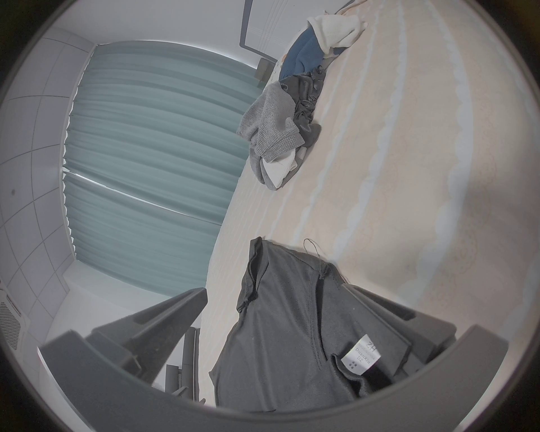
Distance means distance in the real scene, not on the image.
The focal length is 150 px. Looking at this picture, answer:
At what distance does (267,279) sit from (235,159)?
1.483m

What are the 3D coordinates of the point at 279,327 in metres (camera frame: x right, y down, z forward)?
(0.013, 0.147, 0.164)

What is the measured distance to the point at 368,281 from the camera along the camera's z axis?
9.9 cm

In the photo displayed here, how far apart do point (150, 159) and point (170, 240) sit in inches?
41.26

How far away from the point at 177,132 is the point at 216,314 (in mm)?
1602

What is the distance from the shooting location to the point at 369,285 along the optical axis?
0.318 feet

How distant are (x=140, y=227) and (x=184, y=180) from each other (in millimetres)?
926

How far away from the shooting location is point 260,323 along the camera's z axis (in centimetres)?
20.7

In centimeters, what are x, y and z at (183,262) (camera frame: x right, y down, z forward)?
(-127.6, 69.4, 191.8)

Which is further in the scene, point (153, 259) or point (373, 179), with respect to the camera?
point (153, 259)

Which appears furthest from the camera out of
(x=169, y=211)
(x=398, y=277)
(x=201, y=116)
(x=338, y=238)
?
(x=169, y=211)

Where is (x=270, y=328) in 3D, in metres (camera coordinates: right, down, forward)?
(0.002, 0.163, 0.180)

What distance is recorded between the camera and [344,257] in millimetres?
128

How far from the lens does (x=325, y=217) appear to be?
167 mm

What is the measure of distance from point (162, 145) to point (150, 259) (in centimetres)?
159.5

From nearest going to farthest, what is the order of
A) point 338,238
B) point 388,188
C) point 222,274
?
point 388,188
point 338,238
point 222,274

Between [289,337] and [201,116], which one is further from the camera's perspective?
[201,116]

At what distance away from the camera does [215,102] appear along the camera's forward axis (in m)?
1.186

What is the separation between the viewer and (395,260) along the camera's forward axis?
8.4cm

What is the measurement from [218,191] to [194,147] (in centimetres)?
54.9

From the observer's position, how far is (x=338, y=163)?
0.171 metres

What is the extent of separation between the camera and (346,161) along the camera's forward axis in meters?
0.157

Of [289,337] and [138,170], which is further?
[138,170]
